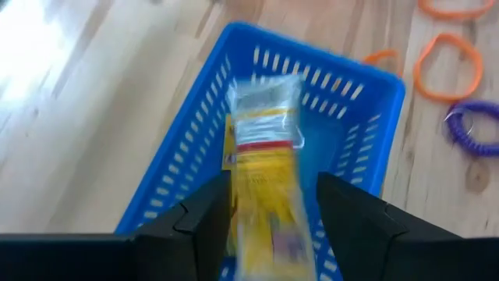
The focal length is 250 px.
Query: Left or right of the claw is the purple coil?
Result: Right.
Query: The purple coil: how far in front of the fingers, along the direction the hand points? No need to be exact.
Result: 0.07 m.
